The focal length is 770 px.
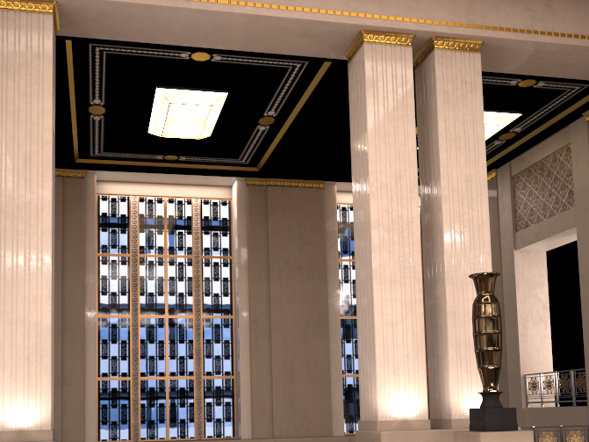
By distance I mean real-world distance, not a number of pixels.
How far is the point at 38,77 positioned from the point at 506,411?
686 centimetres

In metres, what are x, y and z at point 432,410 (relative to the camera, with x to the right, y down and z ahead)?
(1.93, 2.63, 10.59)

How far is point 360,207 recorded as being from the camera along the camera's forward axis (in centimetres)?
1083

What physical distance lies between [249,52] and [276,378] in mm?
7472

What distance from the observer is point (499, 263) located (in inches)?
660

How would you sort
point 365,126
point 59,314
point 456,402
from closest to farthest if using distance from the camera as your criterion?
point 456,402, point 365,126, point 59,314

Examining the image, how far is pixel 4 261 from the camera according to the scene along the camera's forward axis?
9.09m

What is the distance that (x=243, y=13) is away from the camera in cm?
1046

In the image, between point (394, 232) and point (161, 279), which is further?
point (161, 279)

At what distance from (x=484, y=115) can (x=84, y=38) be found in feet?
23.4

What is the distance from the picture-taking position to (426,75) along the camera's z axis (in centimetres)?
1148

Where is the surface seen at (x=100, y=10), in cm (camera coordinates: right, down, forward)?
(-246, -264, 1024)

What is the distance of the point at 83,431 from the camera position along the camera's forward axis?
15.1m

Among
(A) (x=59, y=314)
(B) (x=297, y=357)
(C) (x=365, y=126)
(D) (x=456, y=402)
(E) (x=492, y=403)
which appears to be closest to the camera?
(E) (x=492, y=403)

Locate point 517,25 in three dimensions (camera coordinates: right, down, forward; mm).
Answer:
(3124, -2704, 11474)

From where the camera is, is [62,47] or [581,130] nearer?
[62,47]

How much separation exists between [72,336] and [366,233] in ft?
25.3

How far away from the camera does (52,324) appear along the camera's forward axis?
30.2 feet

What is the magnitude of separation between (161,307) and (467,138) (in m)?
8.31

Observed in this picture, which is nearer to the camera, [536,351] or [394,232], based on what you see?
[394,232]

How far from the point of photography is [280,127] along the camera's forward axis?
48.6 feet

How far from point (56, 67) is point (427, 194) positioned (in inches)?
226

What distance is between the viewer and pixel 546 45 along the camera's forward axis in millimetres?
11626
